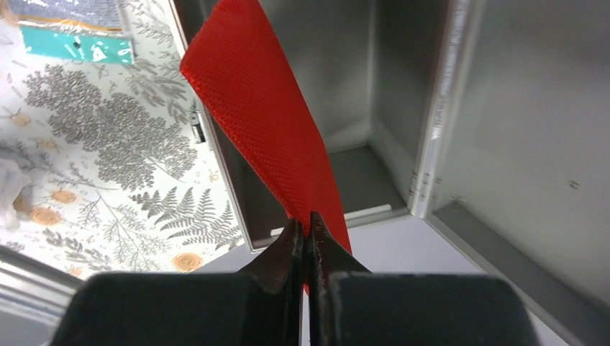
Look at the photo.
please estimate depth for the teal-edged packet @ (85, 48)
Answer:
24.8 cm.
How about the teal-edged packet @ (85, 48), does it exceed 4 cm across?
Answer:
No.
